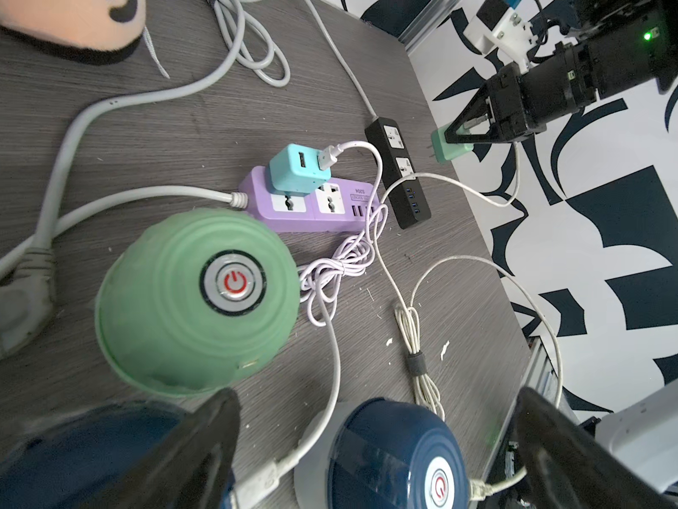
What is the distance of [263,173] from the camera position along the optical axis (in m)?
0.264

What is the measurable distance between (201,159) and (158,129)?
0.036 m

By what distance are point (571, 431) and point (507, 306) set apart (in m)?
0.598

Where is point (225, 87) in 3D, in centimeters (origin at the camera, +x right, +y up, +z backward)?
(-11.5, 16.2, -30.4)

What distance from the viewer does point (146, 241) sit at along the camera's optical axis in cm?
12.8

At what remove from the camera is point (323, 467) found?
202 millimetres

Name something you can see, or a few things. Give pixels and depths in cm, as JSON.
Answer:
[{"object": "green plug adapter", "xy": [451, 147], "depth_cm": 35.3}]

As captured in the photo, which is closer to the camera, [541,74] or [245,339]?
[245,339]

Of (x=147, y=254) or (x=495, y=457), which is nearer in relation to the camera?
(x=147, y=254)

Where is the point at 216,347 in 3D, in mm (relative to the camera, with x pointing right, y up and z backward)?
(-50, -36, -127)

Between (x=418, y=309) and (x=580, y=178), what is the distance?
0.420 m

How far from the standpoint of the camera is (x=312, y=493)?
0.210m

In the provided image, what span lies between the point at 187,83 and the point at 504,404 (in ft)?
1.963

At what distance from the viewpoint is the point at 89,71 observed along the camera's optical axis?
233 mm

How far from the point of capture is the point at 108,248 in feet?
0.686

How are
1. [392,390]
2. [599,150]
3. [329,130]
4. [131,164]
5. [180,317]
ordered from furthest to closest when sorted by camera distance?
[599,150]
[329,130]
[392,390]
[131,164]
[180,317]

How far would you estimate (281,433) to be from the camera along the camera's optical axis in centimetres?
24.0

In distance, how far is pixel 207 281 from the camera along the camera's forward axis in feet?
0.431
